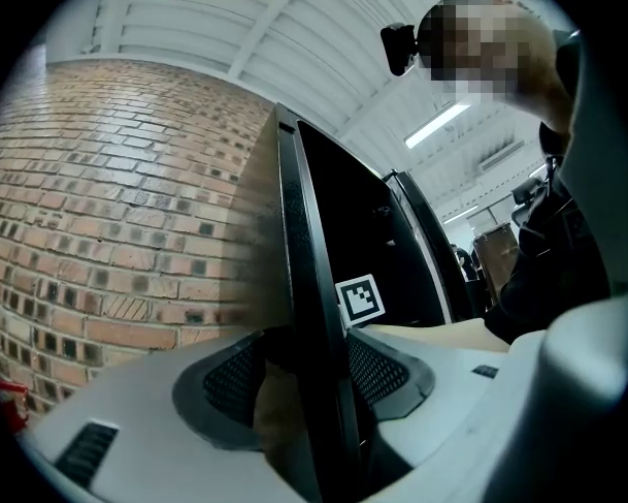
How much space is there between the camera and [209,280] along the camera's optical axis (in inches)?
13.74

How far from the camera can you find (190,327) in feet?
0.917

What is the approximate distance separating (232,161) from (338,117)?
183.3 cm

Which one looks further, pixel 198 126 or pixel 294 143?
pixel 198 126

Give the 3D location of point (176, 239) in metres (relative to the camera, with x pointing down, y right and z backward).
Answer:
(-0.031, -0.360, -0.326)

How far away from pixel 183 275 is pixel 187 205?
0.698 ft

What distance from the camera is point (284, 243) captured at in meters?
0.101

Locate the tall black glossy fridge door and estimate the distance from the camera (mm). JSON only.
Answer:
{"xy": [303, 256], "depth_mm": 94}

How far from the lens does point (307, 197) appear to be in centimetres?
12.1

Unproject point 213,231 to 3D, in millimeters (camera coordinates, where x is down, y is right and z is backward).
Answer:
(-56, -289, -400)

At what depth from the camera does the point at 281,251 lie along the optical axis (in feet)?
0.358

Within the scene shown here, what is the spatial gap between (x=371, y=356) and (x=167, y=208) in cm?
54.4

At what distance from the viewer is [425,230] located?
32.4 centimetres

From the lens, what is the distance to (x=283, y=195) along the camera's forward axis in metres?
0.110

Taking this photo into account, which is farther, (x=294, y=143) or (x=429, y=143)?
(x=429, y=143)

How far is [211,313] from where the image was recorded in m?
0.323

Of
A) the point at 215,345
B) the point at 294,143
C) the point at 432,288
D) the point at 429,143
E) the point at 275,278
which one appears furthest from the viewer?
the point at 429,143

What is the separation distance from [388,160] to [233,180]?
2.665 metres
